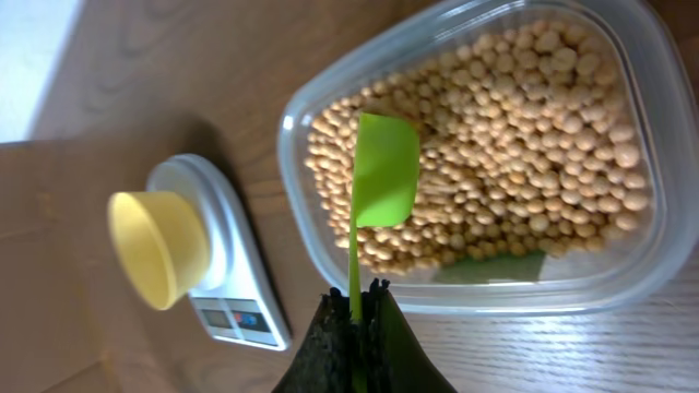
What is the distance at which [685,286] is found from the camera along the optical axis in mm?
158

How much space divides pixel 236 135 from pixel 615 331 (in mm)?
314

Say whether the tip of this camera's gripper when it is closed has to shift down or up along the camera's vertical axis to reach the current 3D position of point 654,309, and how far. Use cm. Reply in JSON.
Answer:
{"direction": "down", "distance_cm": 2.0}

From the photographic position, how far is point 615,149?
119 millimetres

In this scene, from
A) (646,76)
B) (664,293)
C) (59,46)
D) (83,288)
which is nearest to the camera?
(646,76)

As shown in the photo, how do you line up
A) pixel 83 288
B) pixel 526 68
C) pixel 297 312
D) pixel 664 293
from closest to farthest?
pixel 526 68
pixel 664 293
pixel 297 312
pixel 83 288

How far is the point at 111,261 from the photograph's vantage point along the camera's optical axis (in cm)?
68.7

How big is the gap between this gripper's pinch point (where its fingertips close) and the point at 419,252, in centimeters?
9.0

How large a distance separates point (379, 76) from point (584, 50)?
78 mm

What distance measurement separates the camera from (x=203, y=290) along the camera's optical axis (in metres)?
0.410

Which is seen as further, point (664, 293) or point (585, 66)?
point (664, 293)

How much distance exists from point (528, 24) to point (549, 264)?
0.091 m

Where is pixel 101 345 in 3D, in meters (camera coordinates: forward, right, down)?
(0.935, -0.654, 0.403)

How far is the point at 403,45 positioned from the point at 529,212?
8.6 centimetres

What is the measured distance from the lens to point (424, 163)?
0.165 meters

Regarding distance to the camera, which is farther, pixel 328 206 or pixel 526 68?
pixel 328 206

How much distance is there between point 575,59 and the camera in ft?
0.391

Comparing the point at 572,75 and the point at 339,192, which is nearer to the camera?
the point at 572,75

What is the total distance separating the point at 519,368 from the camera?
218 mm

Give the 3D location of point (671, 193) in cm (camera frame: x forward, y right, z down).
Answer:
(10.7, 9.9, 0.0)

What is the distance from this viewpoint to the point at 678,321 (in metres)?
0.163

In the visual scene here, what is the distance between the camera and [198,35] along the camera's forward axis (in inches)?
13.15

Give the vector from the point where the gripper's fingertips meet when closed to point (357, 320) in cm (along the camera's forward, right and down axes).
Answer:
(-1.9, 0.3, -0.8)

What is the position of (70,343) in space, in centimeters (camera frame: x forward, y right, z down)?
(89.4, -70.3, 37.9)

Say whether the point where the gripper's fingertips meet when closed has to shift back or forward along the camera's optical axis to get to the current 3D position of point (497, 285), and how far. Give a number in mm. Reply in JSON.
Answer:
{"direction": "forward", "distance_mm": 49}

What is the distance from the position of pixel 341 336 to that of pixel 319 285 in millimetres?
253

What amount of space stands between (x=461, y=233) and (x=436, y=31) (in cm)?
8.9
